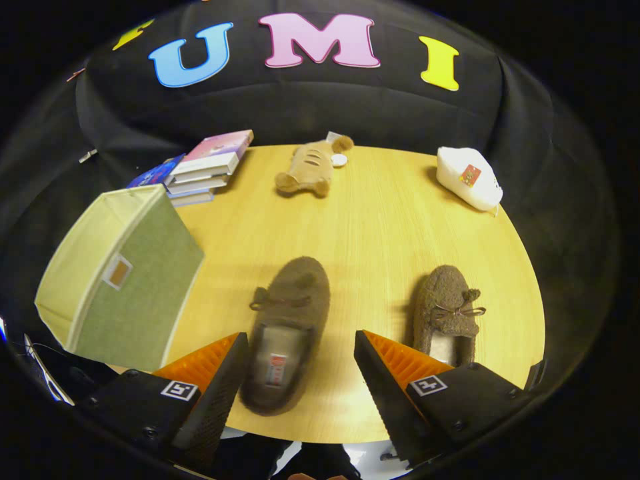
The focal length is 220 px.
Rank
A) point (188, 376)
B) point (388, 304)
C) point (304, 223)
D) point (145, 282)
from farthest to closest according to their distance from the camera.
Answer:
point (304, 223)
point (388, 304)
point (145, 282)
point (188, 376)

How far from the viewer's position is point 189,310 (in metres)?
0.276

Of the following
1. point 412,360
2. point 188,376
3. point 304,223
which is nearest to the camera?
point 188,376

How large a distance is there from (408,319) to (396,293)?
0.161 ft

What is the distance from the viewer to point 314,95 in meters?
0.557

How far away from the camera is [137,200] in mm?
254

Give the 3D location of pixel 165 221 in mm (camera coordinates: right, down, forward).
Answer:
(-210, -33, 244)

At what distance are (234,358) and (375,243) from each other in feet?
1.017

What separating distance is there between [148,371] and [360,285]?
0.343 metres

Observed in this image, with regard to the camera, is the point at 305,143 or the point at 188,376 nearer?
the point at 188,376

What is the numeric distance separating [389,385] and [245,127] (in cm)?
83.6

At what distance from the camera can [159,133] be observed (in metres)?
0.622

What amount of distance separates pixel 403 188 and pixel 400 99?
0.412 m

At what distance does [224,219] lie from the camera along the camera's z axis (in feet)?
1.402

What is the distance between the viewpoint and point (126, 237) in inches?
6.83

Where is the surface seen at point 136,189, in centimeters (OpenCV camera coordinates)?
(-28.0, -9.5, 24.1)

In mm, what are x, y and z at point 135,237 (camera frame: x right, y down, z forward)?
(-214, -7, 189)

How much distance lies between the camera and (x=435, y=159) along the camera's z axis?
61.1cm

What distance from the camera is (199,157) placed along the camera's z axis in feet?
1.473

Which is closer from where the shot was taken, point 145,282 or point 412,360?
point 412,360

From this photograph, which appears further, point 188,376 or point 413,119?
point 413,119

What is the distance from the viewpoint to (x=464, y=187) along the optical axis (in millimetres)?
393

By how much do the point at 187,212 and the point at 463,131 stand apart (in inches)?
39.14
